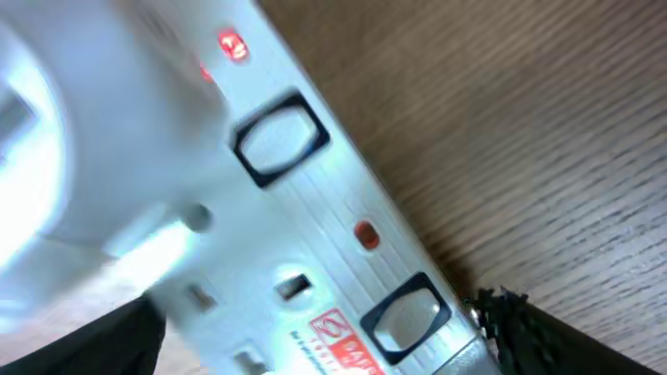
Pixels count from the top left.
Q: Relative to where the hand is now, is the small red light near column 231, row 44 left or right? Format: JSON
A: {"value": "left"}
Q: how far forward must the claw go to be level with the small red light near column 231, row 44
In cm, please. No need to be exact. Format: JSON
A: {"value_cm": 1}
